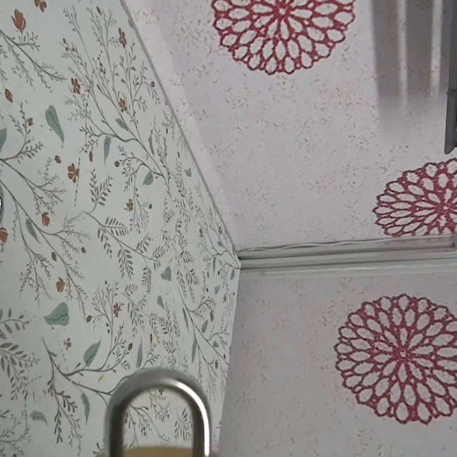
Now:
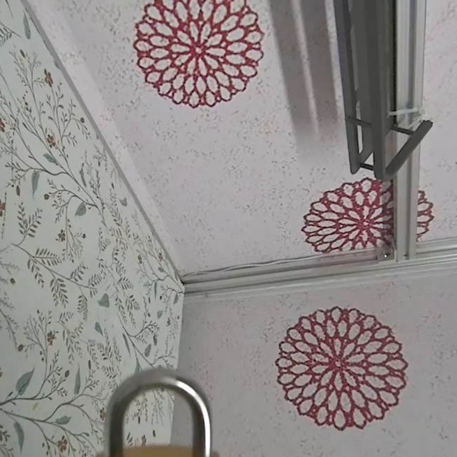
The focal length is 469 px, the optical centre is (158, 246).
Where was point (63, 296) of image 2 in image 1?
[129, 268]
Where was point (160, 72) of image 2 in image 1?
[237, 35]
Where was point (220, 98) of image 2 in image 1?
[300, 64]
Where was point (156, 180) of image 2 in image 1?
[221, 151]
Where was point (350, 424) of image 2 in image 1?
[414, 418]
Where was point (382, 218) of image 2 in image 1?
out of view
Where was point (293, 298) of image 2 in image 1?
[356, 282]
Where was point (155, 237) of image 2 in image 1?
[216, 210]
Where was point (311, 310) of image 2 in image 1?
[376, 295]
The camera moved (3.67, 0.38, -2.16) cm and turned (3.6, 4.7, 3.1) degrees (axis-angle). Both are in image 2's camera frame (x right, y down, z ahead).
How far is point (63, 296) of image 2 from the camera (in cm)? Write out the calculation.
Match in image 1: (129, 268)
Lens distortion: small
Corrected for the turn = (129, 268) rotated by (-3.6, -4.7, -3.1) degrees = (92, 301)
Shift in x = 92 - 63 = 29 px
Pixels from centre = 92 - 158 = -66 px
Depth = (focal length · move right - pixels from centre · move ahead) / shift = (469 · 3.67 - (-66) · (-2.16)) / 29 = (1721.23 - 142.56) / 29 = 1578.67 / 29 = 54.4 cm
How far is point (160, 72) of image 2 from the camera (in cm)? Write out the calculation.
Match in image 1: (237, 35)
Lens distortion: small, but non-square pixels can throw off triangulation
Estimated depth ≈ 65.7 cm
